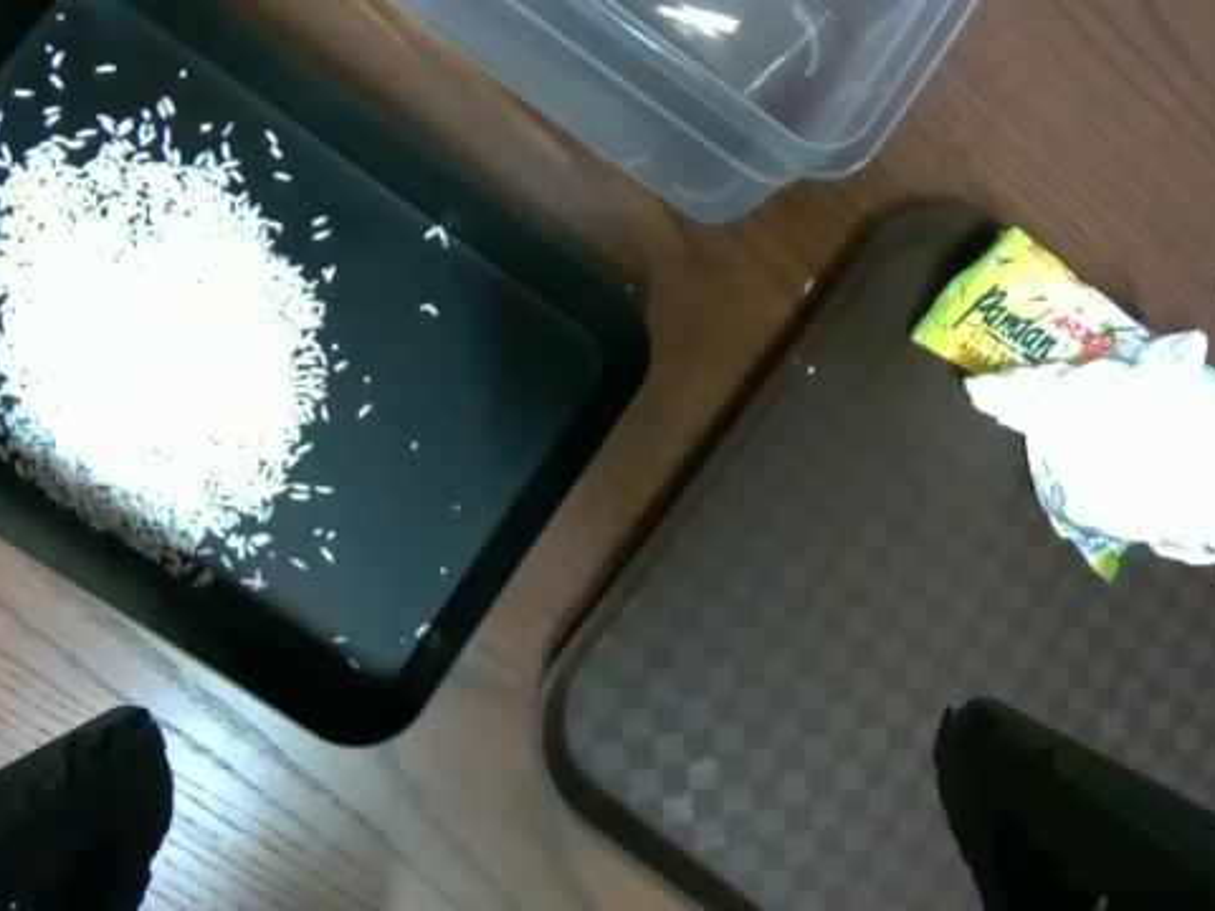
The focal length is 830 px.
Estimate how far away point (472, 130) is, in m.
0.33
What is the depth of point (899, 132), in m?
0.36
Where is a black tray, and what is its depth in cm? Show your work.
Pixel: (499, 380)
Endpoints: (17, 545), (326, 82)
Size in the image = sqrt((326 - 17)**2 + (545 - 82)**2) = 557 px
Real size ~ 20.6 cm
Distance from the camera = focal length * real size / size in the image = 830 * 20.6 / 557 = 30.7 cm
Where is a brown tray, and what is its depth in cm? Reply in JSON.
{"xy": [854, 590], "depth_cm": 34.0}
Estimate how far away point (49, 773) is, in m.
0.08
